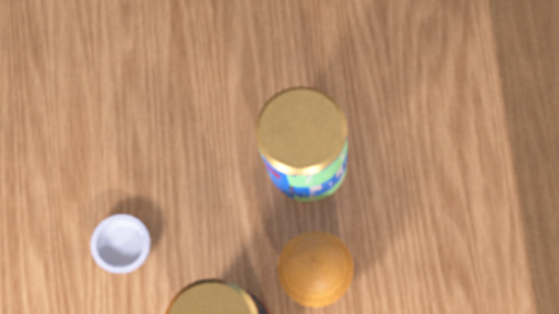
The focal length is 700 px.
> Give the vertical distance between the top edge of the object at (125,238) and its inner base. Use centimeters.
1.3
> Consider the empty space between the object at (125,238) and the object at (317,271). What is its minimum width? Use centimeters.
12.1
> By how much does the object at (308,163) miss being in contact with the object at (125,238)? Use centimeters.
12.3
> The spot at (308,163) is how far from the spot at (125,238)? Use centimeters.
21.0
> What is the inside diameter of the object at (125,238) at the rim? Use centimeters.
4.4
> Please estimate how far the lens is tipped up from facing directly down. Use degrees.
17
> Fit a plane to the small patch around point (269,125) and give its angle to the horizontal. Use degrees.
0
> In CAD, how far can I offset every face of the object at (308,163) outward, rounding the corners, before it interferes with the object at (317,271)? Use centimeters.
3.4
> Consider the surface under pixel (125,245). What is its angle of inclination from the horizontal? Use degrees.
0
